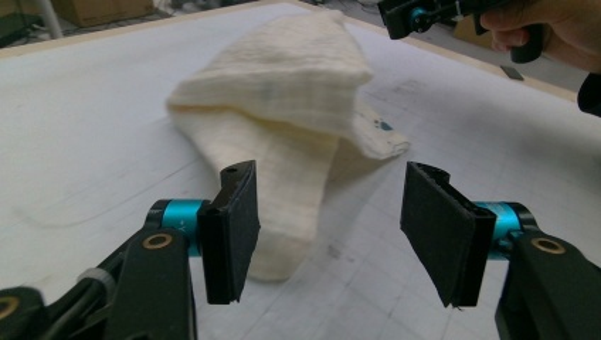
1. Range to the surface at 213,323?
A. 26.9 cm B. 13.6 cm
B.
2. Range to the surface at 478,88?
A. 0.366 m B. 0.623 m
A.
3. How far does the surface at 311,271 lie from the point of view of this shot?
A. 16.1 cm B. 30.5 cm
A.
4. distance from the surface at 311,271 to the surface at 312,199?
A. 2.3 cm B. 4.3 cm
B.
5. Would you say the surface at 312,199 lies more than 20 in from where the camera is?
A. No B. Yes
A.
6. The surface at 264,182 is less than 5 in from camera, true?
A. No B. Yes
A.
